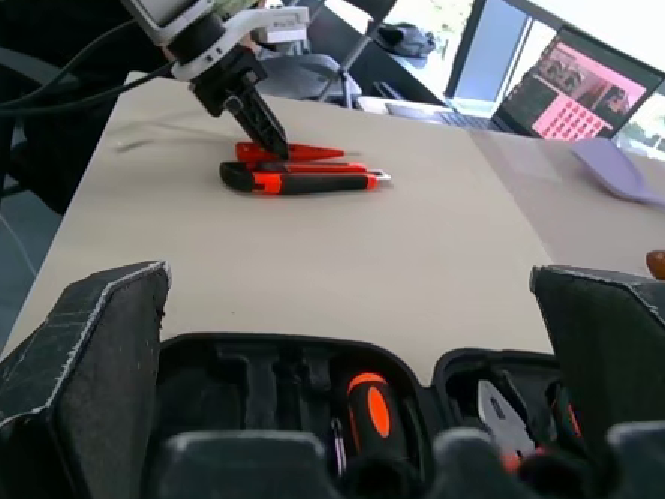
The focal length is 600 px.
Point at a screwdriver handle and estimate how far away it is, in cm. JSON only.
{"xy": [378, 435], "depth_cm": 27.7}
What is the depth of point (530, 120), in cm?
109.8
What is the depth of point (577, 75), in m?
1.021
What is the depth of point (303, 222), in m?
0.462
